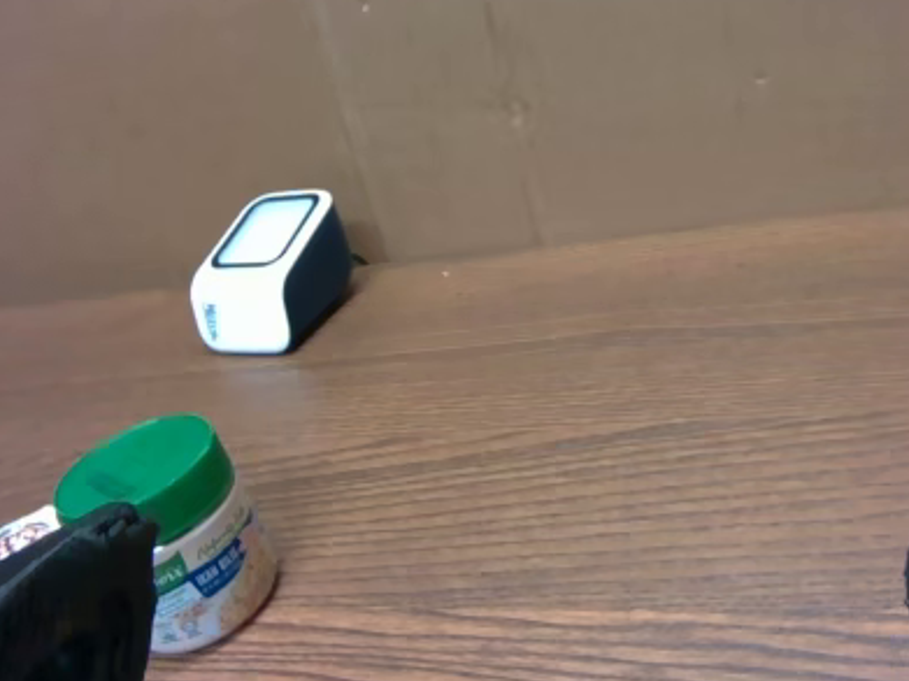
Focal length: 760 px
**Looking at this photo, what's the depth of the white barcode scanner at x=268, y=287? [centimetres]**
55.2

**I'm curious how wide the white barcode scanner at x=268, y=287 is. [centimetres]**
14.5

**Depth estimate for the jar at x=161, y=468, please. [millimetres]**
313

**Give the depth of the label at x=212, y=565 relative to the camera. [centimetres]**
31.8

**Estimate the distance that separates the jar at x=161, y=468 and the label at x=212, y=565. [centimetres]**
4.7

